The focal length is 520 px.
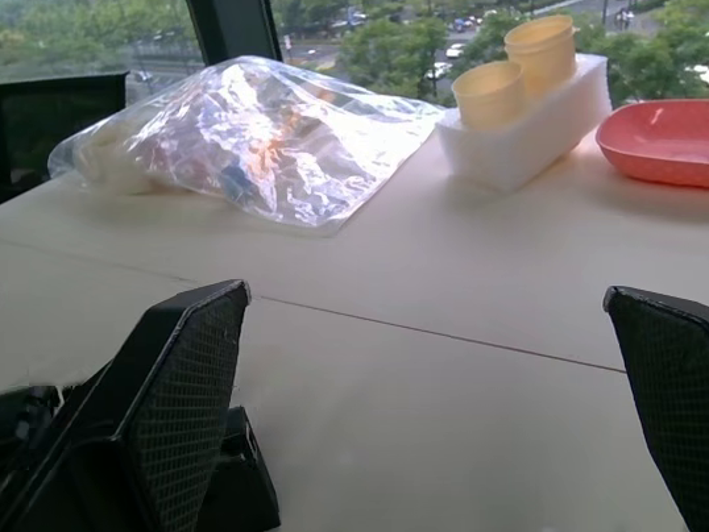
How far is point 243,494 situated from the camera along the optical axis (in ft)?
0.71

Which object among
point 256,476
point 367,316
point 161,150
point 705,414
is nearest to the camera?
point 705,414

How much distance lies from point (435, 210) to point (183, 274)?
0.745 ft

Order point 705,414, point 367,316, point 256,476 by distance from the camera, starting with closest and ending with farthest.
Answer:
1. point 705,414
2. point 256,476
3. point 367,316

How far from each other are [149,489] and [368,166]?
49.5 cm

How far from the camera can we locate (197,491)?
0.07m

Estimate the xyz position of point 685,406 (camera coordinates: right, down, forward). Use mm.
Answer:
(48, 20, 74)

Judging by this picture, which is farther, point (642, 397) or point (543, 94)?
point (543, 94)

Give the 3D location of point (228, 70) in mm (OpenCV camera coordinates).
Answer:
(-151, -234, 629)

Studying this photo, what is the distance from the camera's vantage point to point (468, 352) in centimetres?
30.7

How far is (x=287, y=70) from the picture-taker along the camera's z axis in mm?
637

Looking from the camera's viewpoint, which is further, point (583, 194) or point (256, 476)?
point (583, 194)

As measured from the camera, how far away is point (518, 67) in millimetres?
446

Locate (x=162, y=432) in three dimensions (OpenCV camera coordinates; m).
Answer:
(-0.024, 0.021, 0.065)

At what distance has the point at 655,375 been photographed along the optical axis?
0.08 meters

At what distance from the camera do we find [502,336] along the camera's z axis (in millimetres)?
313

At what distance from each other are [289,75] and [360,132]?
133mm

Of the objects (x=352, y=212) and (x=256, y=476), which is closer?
(x=256, y=476)

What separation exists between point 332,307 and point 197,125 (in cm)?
28.5

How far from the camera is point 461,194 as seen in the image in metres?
0.49

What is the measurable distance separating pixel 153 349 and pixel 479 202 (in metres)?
0.43

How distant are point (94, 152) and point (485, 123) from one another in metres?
0.41

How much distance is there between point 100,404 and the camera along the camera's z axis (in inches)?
2.41
